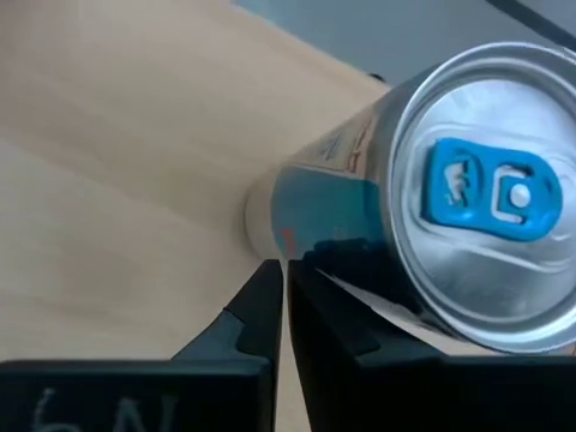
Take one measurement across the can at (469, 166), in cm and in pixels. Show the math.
Real size ≈ 6.2 cm
Edges: (413, 303), (521, 43)
Size in the image = √((521 - 413)² + (303 - 43)²) = 282 px
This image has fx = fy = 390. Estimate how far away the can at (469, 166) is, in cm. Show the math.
Distance = focal length × real size / size in the image = 390 × 6.2 / 282 = 8.6 cm
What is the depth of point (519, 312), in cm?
8.6
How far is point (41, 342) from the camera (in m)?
0.172
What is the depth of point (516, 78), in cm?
9.0
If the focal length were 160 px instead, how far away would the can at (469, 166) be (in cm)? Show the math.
Distance = focal length × real size / size in the image = 160 × 6.2 / 282 = 3.5 cm
